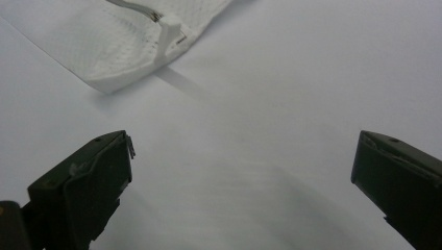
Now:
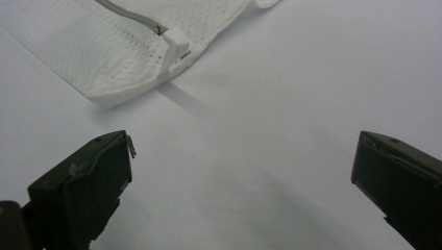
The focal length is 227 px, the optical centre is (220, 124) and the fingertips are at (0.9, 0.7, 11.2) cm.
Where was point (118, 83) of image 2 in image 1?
[116, 68]
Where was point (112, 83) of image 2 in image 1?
[110, 68]
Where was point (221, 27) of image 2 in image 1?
[216, 11]
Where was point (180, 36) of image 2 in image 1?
[176, 22]
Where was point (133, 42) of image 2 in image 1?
[131, 30]
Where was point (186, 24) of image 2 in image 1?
[181, 10]
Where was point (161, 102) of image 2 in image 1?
[159, 86]
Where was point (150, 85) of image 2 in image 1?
[148, 70]
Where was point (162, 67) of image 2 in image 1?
[157, 51]
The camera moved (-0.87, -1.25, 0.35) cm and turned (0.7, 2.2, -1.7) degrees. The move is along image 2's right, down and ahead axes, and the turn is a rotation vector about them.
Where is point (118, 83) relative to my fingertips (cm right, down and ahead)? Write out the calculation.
Same point in image 1: (116, 68)
Lens distortion: small
Without the rotation = (116, 68) rotated by (-0.7, -2.2, 1.7) degrees = (107, 67)
Disparity in y = 67 - 83 = -16 px
Pixels from centre = 67 - 124 = -57 px
Depth = (focal length * move down - pixels from centre * move ahead) / disparity = (227 * (-1.25) - (-57) * 0.35) / (-16) = (-283.75 - (-19.95)) / (-16) = -263.8 / (-16) = 16.5 cm
Right of the camera = (x - centre x) * depth / focal length = (118 - 220) * 16.5 / 227 = -7.4 cm
Down from the camera = (y - centre y) * depth / focal length = (83 - 124) * 16.5 / 227 = -3.0 cm
From the fingertips = (right, down, depth) - fingertips = (-7.4, -3.0, 16.5) - (0.9, 0.7, 11.2) = (-8.3, -3.7, 5.3) cm
Between the fingers? no
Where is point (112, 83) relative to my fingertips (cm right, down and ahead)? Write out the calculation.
Same point in image 1: (110, 68)
Lens distortion: small
Without the rotation = (110, 68) rotated by (-0.7, -2.2, 1.7) degrees = (101, 66)
Disparity in y = 66 - 83 = -17 px
Pixels from centre = 66 - 124 = -58 px
Depth = (focal length * move down - pixels from centre * move ahead) / disparity = (227 * (-1.25) - (-58) * 0.35) / (-17) = (-283.75 - (-20.3)) / (-17) = -263.45 / (-17) = 15.5 cm
Right of the camera = (x - centre x) * depth / focal length = (112 - 220) * 15.5 / 227 = -7.4 cm
Down from the camera = (y - centre y) * depth / focal length = (83 - 124) * 15.5 / 227 = -2.8 cm
From the fingertips = (right, down, depth) - fingertips = (-7.4, -2.8, 15.5) - (0.9, 0.7, 11.2) = (-8.3, -3.5, 4.3) cm
Between the fingers? no
